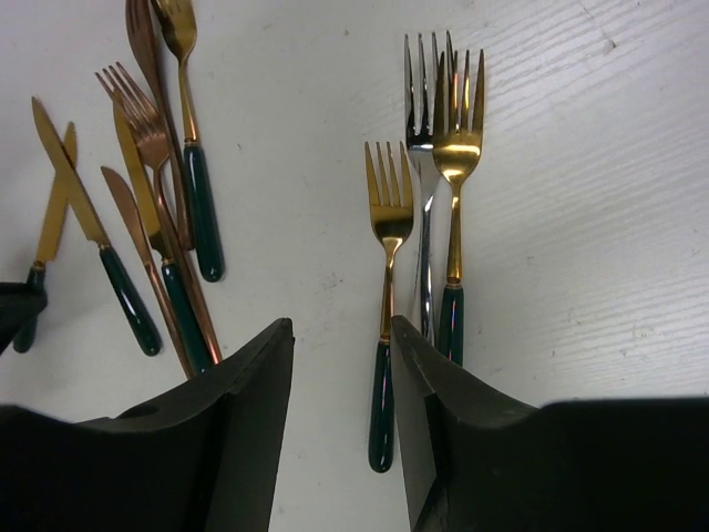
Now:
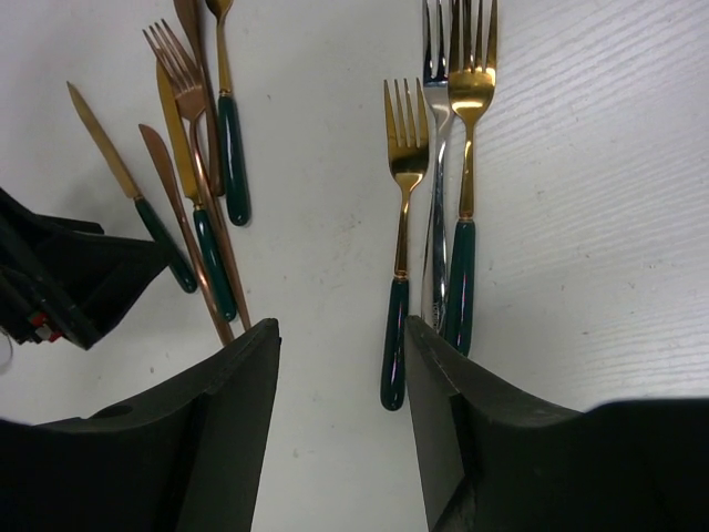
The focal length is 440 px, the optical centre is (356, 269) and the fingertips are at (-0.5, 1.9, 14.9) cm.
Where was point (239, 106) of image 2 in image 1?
[207, 156]
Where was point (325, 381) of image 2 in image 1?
[309, 440]
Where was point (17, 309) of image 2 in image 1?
out of view
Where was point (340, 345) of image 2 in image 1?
[325, 405]
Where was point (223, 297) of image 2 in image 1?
[198, 353]
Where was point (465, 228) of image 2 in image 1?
[453, 293]
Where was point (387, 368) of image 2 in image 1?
[374, 431]
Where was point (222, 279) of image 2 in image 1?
[196, 335]
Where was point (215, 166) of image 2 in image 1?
[183, 219]
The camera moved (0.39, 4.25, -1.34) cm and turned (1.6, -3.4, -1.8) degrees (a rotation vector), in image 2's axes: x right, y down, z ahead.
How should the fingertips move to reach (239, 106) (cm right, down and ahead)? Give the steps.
Same point in image 1: (207, 156)
Lens distortion: small
Without the rotation = (207, 156) rotated by (-1.6, 3.4, 1.8) degrees = (240, 167)
Shift in y = 167 − 106 = 61 px
Pixels from centre = 167 − 269 = -102 px
Depth = (focal length × move down − pixels from centre × move ahead) ÷ shift = (440 × 4.25 − (-102) × (-1.34)) ÷ 61 = (1870 − 136.68) ÷ 61 = 1733.32 ÷ 61 = 28.4 cm
Right of the camera = (x − centre x) × depth ÷ focal length = (239 − 356) × 28.4 ÷ 440 = -7.6 cm
Down from the camera = (y − centre y) × depth ÷ focal length = (106 − 269) × 28.4 ÷ 440 = -10.5 cm
Offset = (right, down, depth) − fingertips = (-7.6, -10.5, 28.4) − (-0.5, 1.9, 14.9) = (-7.1, -12.4, 13.5) cm
Is that point where the fingertips would close? no
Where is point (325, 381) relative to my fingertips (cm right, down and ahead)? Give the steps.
Same point in image 1: (309, 440)
Lens distortion: small
Without the rotation = (309, 440) rotated by (-1.6, 3.4, 1.8) degrees = (329, 452)
Shift in y = 452 − 381 = 71 px
Pixels from centre = 452 − 269 = 183 px
Depth = (focal length × move down − pixels from centre × move ahead) ÷ shift = (440 × 4.25 − 183 × (-1.34)) ÷ 71 = (1870 − (-245.22)) ÷ 71 = 2115.22 ÷ 71 = 29.8 cm
Right of the camera = (x − centre x) × depth ÷ focal length = (325 − 356) × 29.8 ÷ 440 = -2.1 cm
Down from the camera = (y − centre y) × depth ÷ focal length = (381 − 269) × 29.8 ÷ 440 = 7.6 cm
Offset = (right, down, depth) − fingertips = (-2.1, 7.6, 29.8) − (-0.5, 1.9, 14.9) = (-1.6, 5.7, 14.9) cm
Is that point where the fingertips would close? no
